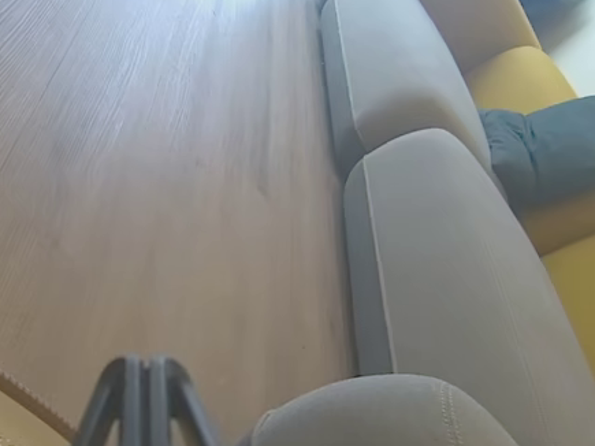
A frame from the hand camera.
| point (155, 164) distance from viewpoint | 1.129 m |
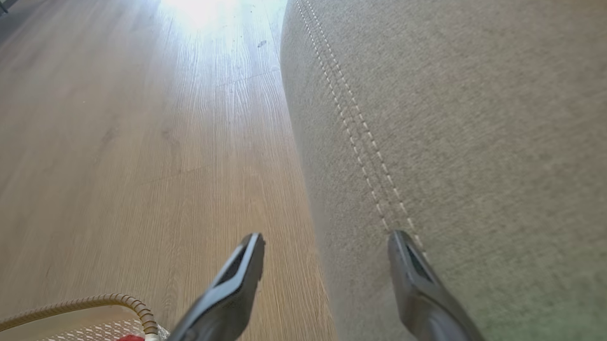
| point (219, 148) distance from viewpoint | 0.719 m |
